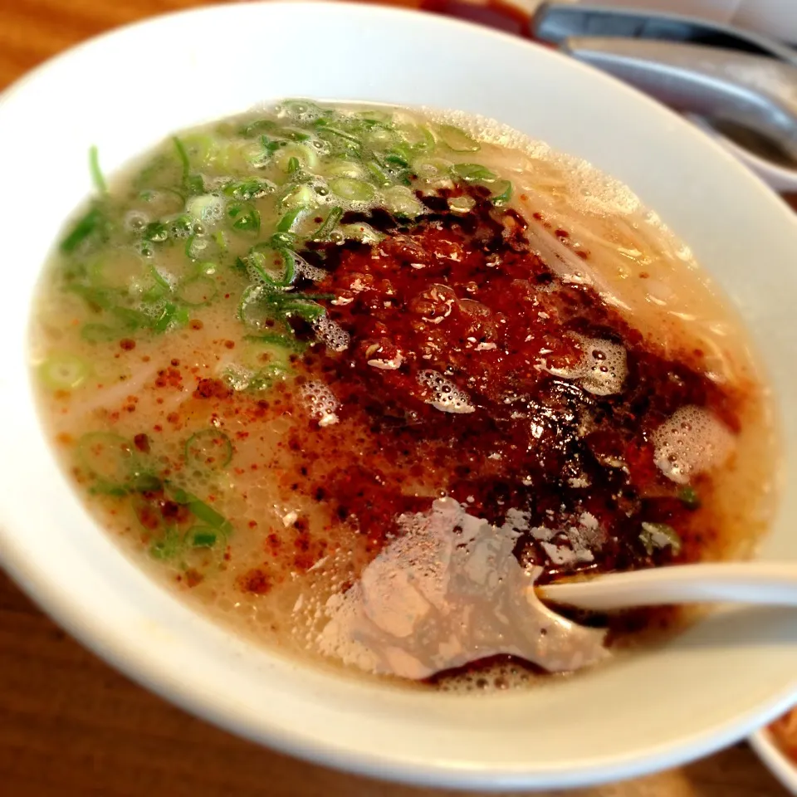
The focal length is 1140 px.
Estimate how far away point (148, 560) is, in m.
0.191
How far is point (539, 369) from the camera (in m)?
0.230
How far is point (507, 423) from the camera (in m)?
0.221
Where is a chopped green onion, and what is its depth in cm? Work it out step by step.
Location: (248, 189)
Edges: (223, 191), (274, 187)
Span in the image = sqrt((274 - 223)**2 + (191 - 187)**2) = 51 px
Real span ~ 1.1 cm
Depth = focal length * real span / span in the image = 1140 * 1.1 / 51 = 24.6 cm
